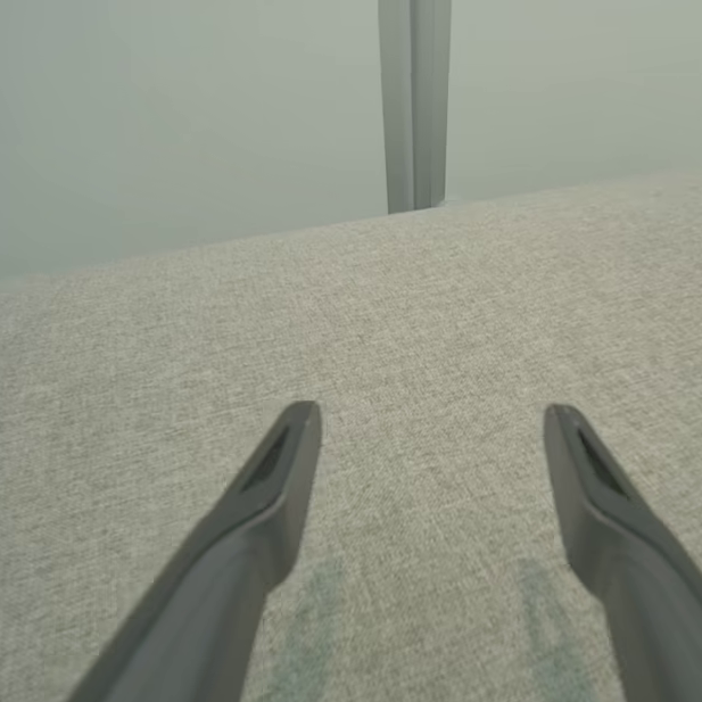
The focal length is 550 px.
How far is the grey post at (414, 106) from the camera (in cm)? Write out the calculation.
Physical size ≈ 7.1 cm
Opposite edges: (382, 106), (447, 106)
Apparent size = 447 - 382 = 65 px
Distance = focal length × physical size / apparent size = 550 × 7.1 / 65 = 60.1 cm
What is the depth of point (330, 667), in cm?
11.2
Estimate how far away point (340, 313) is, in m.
0.22
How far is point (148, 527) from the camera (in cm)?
13.9
